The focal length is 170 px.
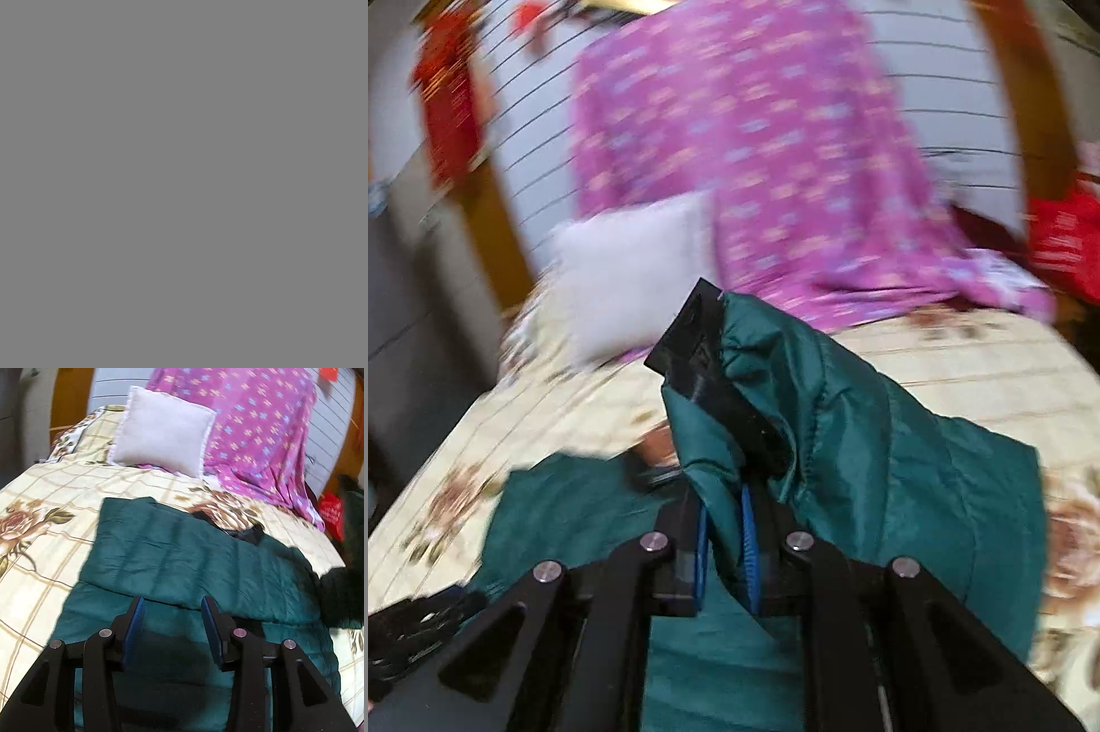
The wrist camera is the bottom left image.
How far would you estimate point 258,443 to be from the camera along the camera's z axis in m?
0.73

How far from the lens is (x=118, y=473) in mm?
504

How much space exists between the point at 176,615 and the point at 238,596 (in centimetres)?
8.0

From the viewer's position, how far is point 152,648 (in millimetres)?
150

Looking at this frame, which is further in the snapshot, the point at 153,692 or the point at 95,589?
the point at 95,589

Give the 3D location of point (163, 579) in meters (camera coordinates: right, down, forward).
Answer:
(-0.022, 0.033, 0.198)

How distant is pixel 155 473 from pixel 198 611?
523mm

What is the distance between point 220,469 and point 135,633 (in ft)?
3.03

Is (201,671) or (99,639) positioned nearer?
(99,639)

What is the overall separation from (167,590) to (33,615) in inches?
7.30

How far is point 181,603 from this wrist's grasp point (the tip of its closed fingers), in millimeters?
64

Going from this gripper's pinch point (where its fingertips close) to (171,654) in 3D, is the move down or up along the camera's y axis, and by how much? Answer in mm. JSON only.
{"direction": "down", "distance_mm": 65}

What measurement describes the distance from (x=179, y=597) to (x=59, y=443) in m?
0.89

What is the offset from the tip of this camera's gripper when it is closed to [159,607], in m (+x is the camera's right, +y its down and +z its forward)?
(-0.019, 0.026, 0.058)

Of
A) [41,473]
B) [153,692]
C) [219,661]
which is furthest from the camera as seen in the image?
[41,473]

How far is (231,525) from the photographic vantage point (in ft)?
1.39

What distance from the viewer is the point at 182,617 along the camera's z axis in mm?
185

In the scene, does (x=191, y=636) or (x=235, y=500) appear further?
(x=235, y=500)

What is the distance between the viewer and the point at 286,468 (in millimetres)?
737

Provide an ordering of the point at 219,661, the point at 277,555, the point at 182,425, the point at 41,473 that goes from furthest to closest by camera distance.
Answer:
the point at 182,425 → the point at 41,473 → the point at 277,555 → the point at 219,661

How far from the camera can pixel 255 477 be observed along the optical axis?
80.9 cm

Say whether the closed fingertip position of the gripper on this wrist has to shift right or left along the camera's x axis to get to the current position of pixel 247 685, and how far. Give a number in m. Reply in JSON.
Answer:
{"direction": "right", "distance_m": 0.031}

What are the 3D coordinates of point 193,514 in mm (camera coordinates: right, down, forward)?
(25, -76, 363)

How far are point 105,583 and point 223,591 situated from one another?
0.463 feet

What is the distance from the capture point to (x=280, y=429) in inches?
25.46

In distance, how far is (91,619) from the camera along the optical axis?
0.15 meters

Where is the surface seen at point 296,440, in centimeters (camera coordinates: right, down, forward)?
(62.0, -59.1, 62.9)
